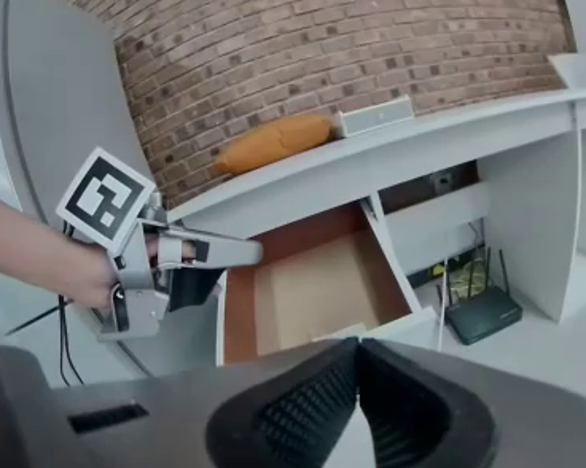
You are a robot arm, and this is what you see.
From the lens, the point at [206, 288] is about 27 centimetres away.
The camera sees the point at [486, 124] at a depth of 30 centimetres.
Comparing the point at [169, 237] and the point at [349, 252], the more distant object is the point at [349, 252].
Out of the point at [261, 50] and the point at [325, 319], the one further from the camera is the point at [261, 50].
Looking through the camera, the point at [508, 242] is about 65 centimetres away.
